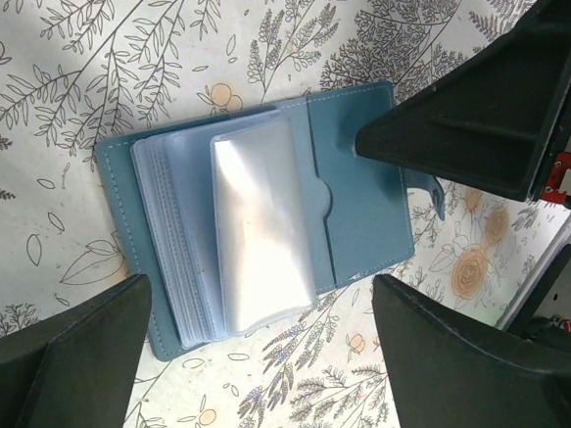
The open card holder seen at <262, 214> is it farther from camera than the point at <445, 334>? Yes
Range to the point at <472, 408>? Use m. 0.078
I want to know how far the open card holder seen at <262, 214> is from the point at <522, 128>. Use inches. 4.4
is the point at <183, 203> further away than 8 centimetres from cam Yes
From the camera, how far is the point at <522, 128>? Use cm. 17.1
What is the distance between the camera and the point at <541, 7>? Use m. 0.158
